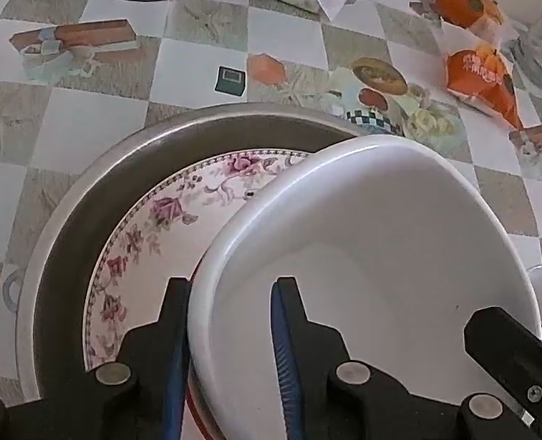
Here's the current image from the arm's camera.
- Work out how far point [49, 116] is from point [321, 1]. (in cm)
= 24.1
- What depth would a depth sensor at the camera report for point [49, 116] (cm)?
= 24.8
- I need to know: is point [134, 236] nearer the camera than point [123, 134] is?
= yes
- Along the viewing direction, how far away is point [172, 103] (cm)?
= 28.0
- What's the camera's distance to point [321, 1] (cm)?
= 34.0
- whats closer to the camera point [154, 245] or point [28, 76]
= point [154, 245]
